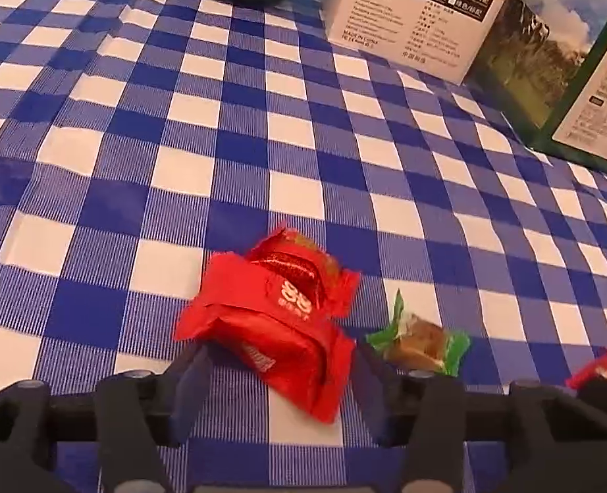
- distant one of the smaller red packet at [297, 258], the large red snack packet at [277, 336]: The smaller red packet
- point [456, 4] distance to camera: 36.3 cm
- point [20, 326] distance from lens: 15.4 cm
- the blue checked tablecloth at [99, 146] depth estimate: 22.0 cm
